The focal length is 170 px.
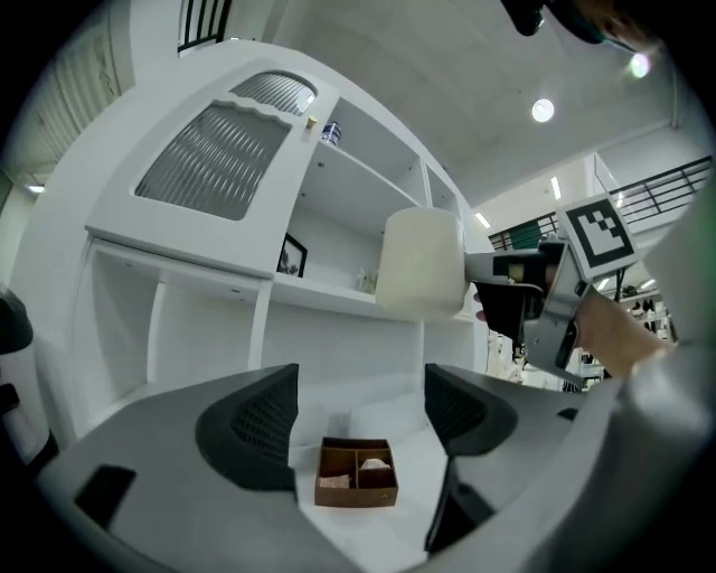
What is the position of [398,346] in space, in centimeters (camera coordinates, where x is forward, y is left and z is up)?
(68.1, -16.5, -25.7)

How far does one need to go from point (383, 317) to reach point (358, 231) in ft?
1.096

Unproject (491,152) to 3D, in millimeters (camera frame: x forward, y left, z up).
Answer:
(2910, -3292, 3327)

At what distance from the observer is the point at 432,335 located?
724mm

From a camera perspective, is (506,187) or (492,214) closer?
(506,187)

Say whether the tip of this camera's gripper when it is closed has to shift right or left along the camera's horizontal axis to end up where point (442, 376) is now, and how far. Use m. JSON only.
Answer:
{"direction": "right", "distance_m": 0.032}

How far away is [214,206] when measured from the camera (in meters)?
0.167

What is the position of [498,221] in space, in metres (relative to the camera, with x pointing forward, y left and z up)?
(3.833, -3.928, 1.838)

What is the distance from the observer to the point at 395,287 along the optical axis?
14.5 cm

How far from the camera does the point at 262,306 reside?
200mm

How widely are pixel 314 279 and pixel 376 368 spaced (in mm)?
403

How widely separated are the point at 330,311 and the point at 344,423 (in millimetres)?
399

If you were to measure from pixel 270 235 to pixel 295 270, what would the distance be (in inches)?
9.70

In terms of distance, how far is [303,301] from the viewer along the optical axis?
14.63 inches

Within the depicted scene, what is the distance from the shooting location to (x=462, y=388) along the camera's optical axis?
55 mm

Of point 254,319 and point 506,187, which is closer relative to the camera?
point 254,319

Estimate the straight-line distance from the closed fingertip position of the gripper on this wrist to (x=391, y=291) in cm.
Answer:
6.5

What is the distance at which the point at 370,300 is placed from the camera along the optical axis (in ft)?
1.002

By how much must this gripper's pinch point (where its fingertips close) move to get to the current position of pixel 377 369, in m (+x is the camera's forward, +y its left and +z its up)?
(0.494, -0.060, -0.268)

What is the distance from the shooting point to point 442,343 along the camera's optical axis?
2.207ft

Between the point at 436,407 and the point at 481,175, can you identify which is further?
the point at 481,175

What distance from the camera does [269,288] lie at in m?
0.208

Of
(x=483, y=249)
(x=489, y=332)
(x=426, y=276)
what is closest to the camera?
(x=426, y=276)

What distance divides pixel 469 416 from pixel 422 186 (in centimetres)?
67.3

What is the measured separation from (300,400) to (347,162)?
66.1 centimetres

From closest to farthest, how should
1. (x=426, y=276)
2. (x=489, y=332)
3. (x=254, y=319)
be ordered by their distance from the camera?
(x=426, y=276)
(x=254, y=319)
(x=489, y=332)

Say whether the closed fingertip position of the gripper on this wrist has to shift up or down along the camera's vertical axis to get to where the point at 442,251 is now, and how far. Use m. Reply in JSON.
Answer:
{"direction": "up", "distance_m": 0.083}
